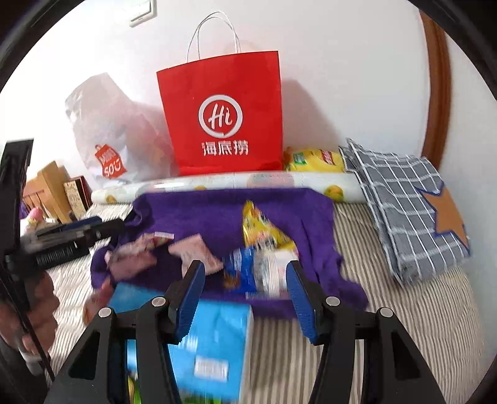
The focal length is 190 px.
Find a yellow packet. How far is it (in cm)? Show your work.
Position in the image: (261, 235)
Edge pixels: (253, 245), (272, 224)
Apparent size = sqrt((272 - 253)**2 + (245 - 224)**2) = 28 px
True size ~ 3.7 cm
Distance from the camera = focal length * true size / apparent size = 190 * 3.7 / 28 = 25.1 cm
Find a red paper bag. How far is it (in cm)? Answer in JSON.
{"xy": [221, 104], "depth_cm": 29.8}
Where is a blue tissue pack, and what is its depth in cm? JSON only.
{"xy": [211, 361], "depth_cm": 11.4}
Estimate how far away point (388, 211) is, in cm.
22.8
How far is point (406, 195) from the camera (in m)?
0.274
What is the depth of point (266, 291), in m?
0.191
